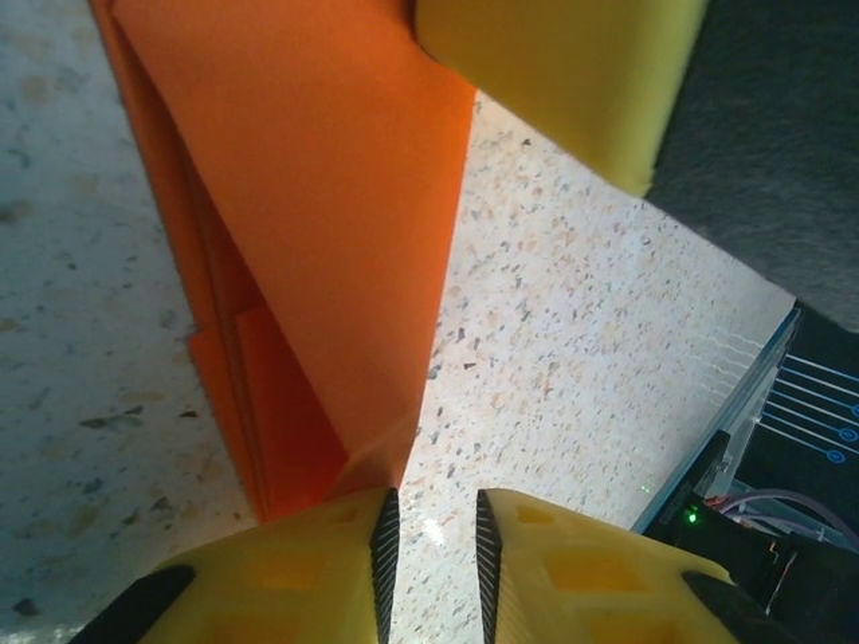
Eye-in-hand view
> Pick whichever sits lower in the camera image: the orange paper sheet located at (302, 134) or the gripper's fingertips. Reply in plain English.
In the camera image, the gripper's fingertips appear lower than the orange paper sheet located at (302, 134).
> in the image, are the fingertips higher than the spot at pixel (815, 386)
No.
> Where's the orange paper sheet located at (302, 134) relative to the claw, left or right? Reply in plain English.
For the orange paper sheet located at (302, 134), it's left.
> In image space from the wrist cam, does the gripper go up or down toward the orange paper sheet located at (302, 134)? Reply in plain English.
The answer is up.
